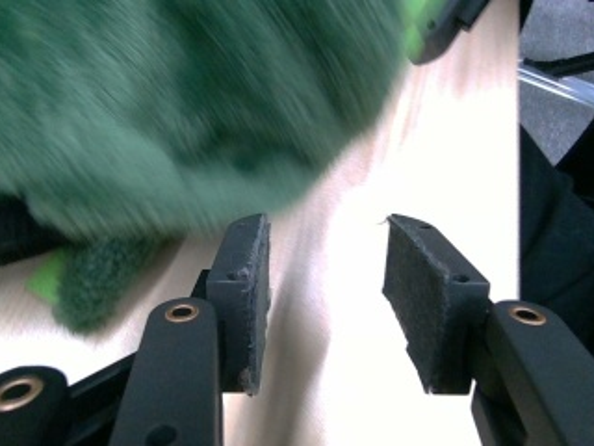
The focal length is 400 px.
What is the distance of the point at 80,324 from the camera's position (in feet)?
0.385

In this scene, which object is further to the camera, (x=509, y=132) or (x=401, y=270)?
(x=509, y=132)

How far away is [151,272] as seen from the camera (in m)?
0.130

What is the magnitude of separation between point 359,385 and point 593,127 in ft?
1.308

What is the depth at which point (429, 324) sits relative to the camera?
0.078m

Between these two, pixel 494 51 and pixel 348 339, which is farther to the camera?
pixel 494 51

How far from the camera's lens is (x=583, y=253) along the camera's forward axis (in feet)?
0.877

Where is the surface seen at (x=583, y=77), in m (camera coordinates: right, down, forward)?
(0.973, -0.495, 1.364)

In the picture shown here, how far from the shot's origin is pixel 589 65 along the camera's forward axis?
124.7cm

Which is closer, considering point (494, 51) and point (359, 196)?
point (359, 196)

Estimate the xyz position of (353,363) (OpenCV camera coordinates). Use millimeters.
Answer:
(18, 45, 130)

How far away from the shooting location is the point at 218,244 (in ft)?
0.442

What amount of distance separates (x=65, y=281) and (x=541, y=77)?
1.570 m

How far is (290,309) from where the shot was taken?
133mm

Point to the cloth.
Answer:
[130,103]

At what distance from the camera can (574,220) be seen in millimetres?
279
